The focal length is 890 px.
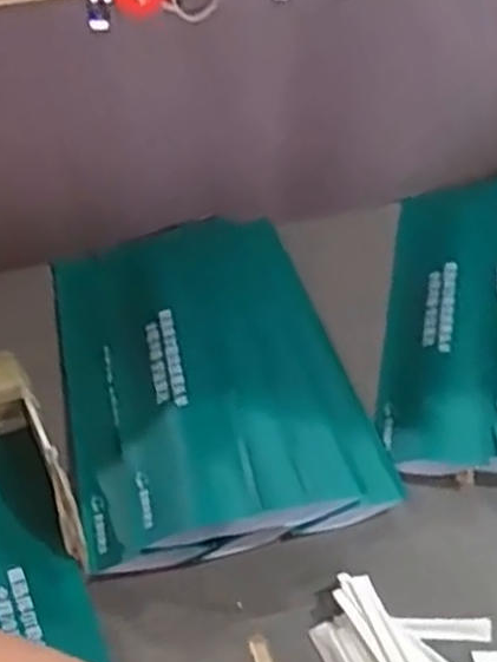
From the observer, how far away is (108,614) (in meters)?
0.499

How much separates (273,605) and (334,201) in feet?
1.250

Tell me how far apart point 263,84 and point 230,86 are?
0.96 inches

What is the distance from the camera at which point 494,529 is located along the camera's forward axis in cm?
54.5

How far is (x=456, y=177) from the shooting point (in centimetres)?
75.8

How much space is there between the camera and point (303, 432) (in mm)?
546

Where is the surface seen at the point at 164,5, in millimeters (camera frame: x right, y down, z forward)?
(-50, -192, 576)

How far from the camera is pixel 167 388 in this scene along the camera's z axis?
582mm

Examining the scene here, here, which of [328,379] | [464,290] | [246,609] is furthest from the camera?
[464,290]

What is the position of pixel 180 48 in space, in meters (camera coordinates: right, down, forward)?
(-0.045, -0.180, 0.618)

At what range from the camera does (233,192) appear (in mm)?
757

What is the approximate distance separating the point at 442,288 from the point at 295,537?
229mm

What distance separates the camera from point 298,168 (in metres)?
0.743

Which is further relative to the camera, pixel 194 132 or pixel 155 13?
pixel 194 132

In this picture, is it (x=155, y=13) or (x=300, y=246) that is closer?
(x=155, y=13)

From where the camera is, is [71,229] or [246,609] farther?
[71,229]

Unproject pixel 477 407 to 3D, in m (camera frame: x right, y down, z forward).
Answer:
(0.150, 0.051, 0.581)

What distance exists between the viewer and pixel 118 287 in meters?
0.659

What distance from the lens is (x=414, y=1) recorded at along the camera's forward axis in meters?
0.635

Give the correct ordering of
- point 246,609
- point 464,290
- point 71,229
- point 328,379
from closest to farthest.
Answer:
point 246,609
point 328,379
point 464,290
point 71,229

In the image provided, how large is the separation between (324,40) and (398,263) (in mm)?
169

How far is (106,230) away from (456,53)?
31.2cm

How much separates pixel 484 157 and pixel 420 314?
17.1 centimetres
